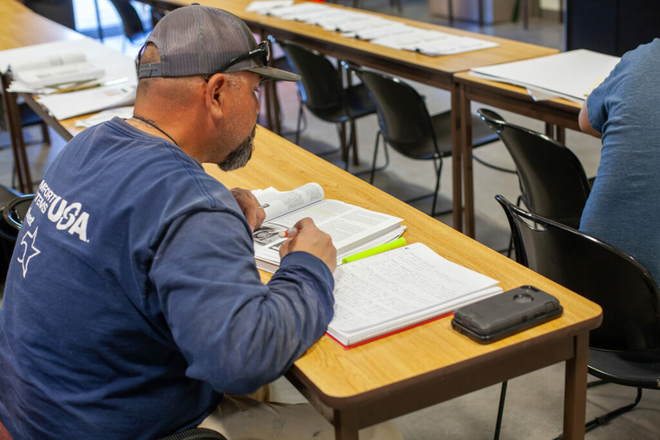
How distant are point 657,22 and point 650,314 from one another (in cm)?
386

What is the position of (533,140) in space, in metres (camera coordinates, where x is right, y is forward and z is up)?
(0.61, 2.16, 0.24)

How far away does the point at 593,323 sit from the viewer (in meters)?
1.15

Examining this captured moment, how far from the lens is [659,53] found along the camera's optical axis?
5.24 ft

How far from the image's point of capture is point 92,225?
1.07 meters

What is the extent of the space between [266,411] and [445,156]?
1.87 meters

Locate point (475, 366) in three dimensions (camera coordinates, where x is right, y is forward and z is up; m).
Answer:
(0.22, 1.08, -0.22)

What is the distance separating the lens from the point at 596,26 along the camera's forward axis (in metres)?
5.21

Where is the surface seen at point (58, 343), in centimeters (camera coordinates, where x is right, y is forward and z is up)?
(-42, 110, -19)

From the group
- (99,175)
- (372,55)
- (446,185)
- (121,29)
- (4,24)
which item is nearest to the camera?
(99,175)

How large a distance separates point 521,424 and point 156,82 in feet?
4.83

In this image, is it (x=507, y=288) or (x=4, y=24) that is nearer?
(x=507, y=288)

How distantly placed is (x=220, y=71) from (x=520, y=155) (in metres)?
1.34

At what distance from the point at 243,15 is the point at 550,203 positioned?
2.84m

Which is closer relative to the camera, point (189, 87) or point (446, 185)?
point (189, 87)

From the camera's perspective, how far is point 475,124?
3.27m

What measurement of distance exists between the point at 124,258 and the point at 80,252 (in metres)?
0.07

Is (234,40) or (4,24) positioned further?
(4,24)

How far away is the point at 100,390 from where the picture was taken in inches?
43.8

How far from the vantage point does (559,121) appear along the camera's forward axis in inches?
93.0

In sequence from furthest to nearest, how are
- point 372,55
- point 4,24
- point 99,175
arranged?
point 4,24 > point 372,55 > point 99,175

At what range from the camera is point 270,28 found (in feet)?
13.7

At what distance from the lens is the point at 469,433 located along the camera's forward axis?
206 cm
